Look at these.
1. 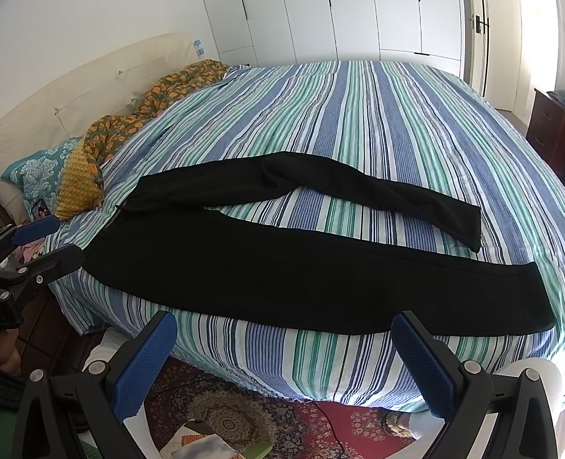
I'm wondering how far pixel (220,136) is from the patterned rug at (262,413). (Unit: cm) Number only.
89.1

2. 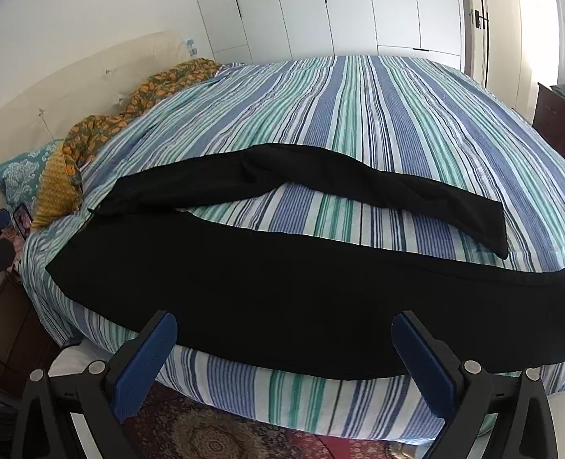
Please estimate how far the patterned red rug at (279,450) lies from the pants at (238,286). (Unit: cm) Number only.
54.3

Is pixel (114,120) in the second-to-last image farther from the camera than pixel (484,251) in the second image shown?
Yes

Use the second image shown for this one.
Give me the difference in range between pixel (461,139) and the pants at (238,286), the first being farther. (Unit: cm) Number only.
16.3

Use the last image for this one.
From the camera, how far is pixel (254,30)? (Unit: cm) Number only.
185.4

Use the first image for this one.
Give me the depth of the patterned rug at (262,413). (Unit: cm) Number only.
60.8

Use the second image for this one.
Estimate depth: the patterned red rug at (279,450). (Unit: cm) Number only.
47.3

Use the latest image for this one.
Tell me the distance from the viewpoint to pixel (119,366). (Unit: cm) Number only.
6.7

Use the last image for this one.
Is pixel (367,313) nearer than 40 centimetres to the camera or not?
Yes

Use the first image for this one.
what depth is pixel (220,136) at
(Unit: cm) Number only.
79.7

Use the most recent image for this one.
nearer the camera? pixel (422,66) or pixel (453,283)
pixel (453,283)

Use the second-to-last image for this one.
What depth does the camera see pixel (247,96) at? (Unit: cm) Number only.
112.5

